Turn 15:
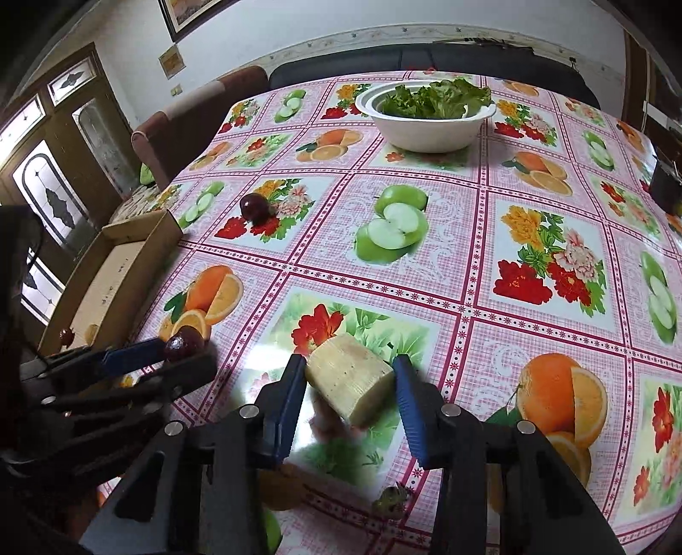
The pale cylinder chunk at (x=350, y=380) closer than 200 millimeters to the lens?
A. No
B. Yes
B. Yes
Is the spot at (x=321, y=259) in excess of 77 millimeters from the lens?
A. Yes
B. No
A. Yes
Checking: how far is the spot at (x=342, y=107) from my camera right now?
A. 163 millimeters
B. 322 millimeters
B. 322 millimeters
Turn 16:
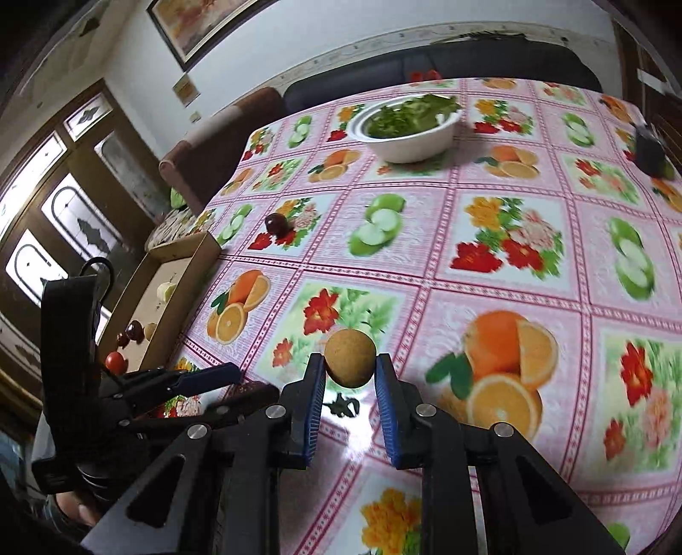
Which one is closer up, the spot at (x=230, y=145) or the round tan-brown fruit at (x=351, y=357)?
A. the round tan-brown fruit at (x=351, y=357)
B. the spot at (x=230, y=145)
A. the round tan-brown fruit at (x=351, y=357)
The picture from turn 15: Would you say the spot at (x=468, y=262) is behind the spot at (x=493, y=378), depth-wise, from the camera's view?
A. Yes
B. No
A. Yes
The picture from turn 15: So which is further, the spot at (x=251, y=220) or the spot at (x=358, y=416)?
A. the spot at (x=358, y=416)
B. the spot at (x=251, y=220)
B. the spot at (x=251, y=220)
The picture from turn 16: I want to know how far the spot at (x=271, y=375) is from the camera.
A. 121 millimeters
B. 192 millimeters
B. 192 millimeters
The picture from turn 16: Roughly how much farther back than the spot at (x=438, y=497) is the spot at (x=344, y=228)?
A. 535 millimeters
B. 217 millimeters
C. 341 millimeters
B. 217 millimeters
